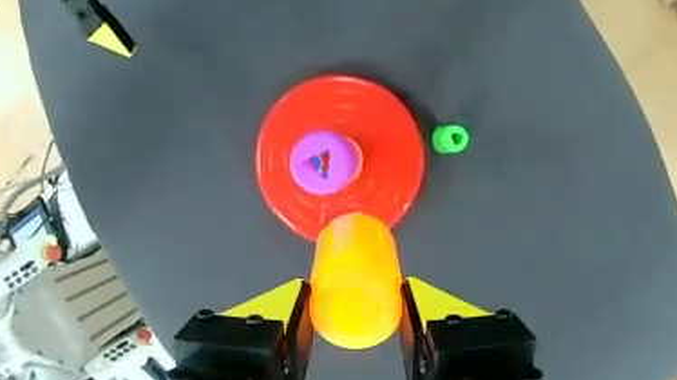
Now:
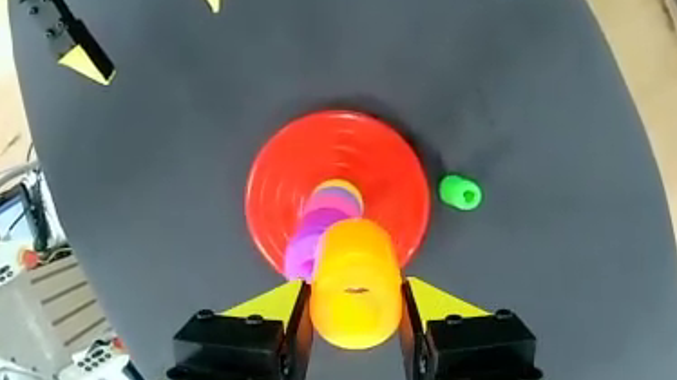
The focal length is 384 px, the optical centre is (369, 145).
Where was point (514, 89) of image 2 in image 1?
[494, 46]
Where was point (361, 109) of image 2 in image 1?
[355, 72]
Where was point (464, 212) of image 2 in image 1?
[454, 155]
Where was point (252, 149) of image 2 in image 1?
[259, 117]
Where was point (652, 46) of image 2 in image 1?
[640, 15]
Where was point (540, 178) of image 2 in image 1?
[526, 125]
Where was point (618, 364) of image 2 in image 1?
[625, 309]
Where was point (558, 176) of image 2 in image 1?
[543, 123]
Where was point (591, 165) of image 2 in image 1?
[574, 112]
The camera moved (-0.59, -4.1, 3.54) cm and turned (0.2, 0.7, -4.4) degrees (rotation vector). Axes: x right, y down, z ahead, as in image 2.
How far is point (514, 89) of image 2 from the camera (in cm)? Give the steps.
Match in image 1: (494, 46)
Lens distortion: too large to triangulate
Estimated depth ~ 36.6 cm
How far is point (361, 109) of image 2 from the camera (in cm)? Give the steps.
Match in image 1: (355, 72)
Lens distortion: small
Corrected for the turn = (355, 72) rotated by (-0.2, -0.7, 4.4) degrees = (356, 72)
Parallax in y = 72 - 109 = -37 px
Pixels from centre = 72 - 145 = -73 px
Depth = (focal length * move down - pixels from centre * move ahead) / parallax = (384 * (-4.1) - (-73) * 3.54) / (-37) = (-1574.4 - (-258.42)) / (-37) = -1315.98 / (-37) = 35.6 cm
